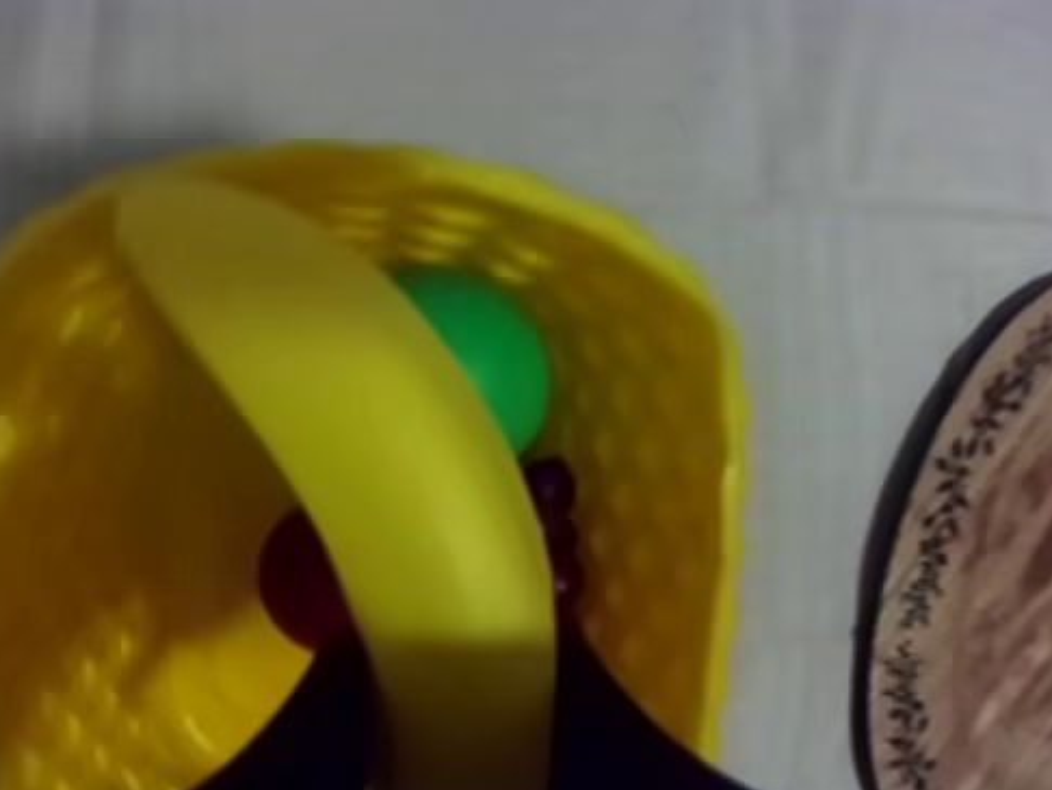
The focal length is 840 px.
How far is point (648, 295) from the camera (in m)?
0.20
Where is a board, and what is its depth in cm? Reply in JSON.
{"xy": [1027, 565], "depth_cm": 30.3}
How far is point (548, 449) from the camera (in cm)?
26.1
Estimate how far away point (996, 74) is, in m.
0.29
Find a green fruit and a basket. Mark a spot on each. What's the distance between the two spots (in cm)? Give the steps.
Green fruit: at (485, 347), depth: about 23.0 cm
Basket: at (31, 433), depth: about 19.0 cm
Offset across the image: about 11.6 cm
Depth offset = 23.0 - 19.0 = 4.0 cm
Total distance = sqrt(offset across the image^2 + depth offset^2) = sqrt(11.6^2 + 4.0^2) = 12.3 cm
